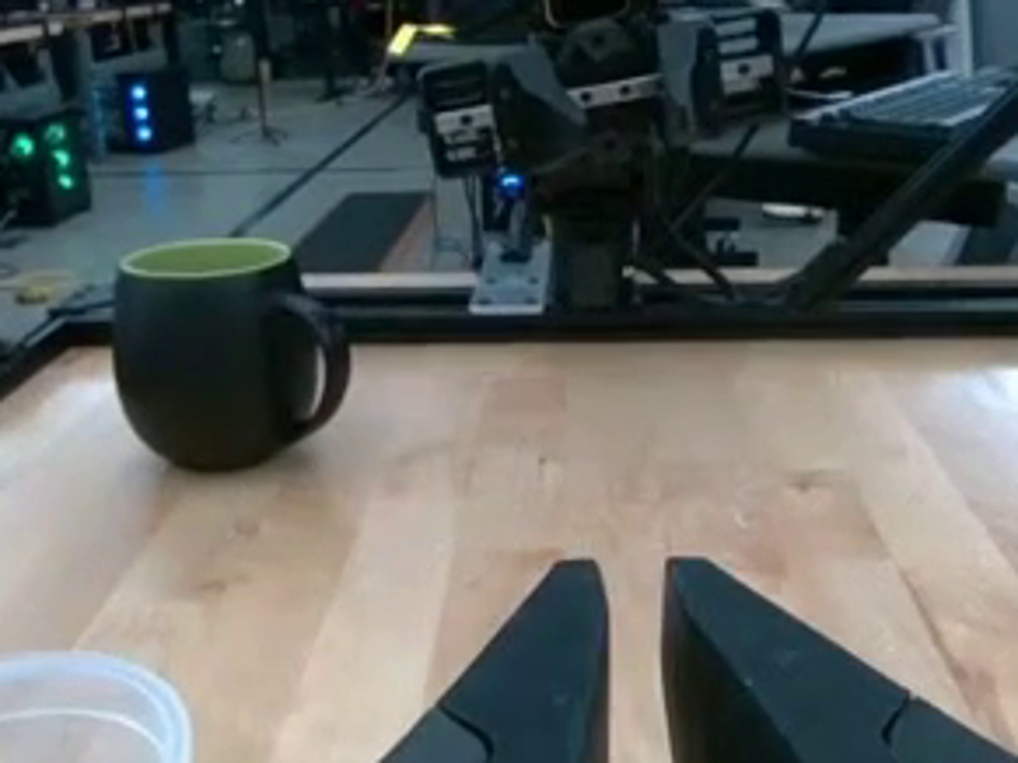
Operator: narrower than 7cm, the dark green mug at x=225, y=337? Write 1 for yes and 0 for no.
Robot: 0
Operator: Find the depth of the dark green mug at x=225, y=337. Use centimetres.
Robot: Along the camera's viewing axis, the dark green mug at x=225, y=337 is 54.9cm out.
